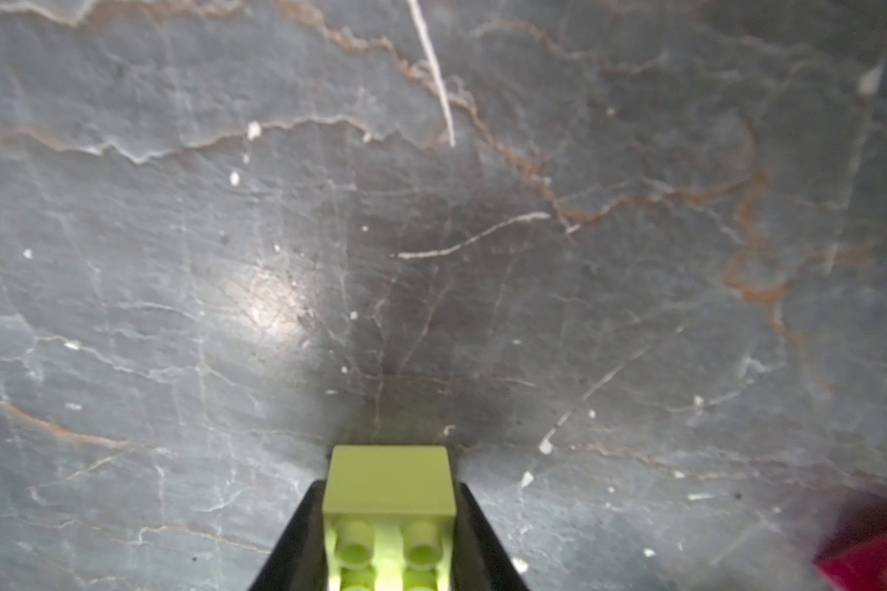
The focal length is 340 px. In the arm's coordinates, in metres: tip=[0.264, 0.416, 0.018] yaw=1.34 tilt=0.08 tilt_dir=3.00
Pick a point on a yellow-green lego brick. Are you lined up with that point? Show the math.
Yellow-green lego brick: pixel (389, 474)
Going straight down, the gripper lands at: (396, 497)
Error right in the image ≈ -0.002 m
Error up in the image ≈ 0.012 m
Image right, in the arm's axes = (cos(yaw), sin(yaw)) = (cos(1.34), sin(1.34)) = (0.229, 0.973)
Image up, in the arm's axes = (-sin(yaw), cos(yaw)) = (-0.973, 0.229)
Move = error right · image right + error up · image up = -0.002 · (0.229, 0.973) + 0.012 · (-0.973, 0.229) = (-0.012, 0.001) m
New position = tip + move = (0.264, 0.416) + (-0.012, 0.001) = (0.252, 0.417) m
Length of the move = √((-0.012)² + 0.001²) = 0.012 m
Lined up (within 0.02 m)? 0.012 < 0.02, so yes
